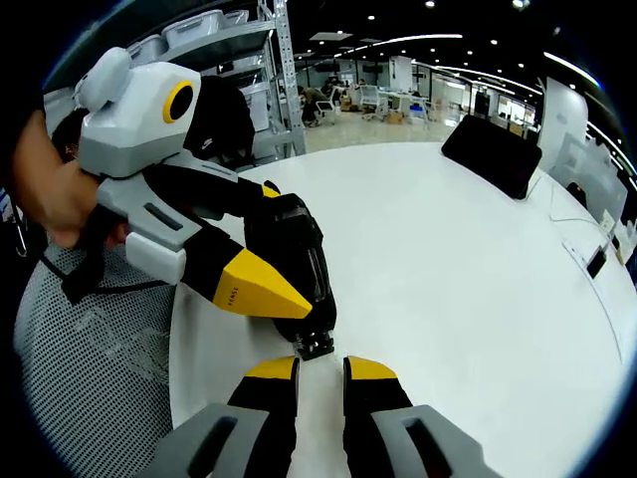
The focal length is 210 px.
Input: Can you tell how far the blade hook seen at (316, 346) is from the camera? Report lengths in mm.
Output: ~136 millimeters.
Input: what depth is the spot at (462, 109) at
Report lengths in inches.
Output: ~134.5 inches.
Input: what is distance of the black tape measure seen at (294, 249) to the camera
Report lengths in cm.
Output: ~11.3 centimeters.
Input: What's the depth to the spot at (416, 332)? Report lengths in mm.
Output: ~142 millimeters.
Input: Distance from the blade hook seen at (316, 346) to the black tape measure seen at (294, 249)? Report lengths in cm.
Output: ~7.1 centimeters.
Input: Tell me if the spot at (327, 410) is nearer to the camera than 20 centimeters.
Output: Yes.
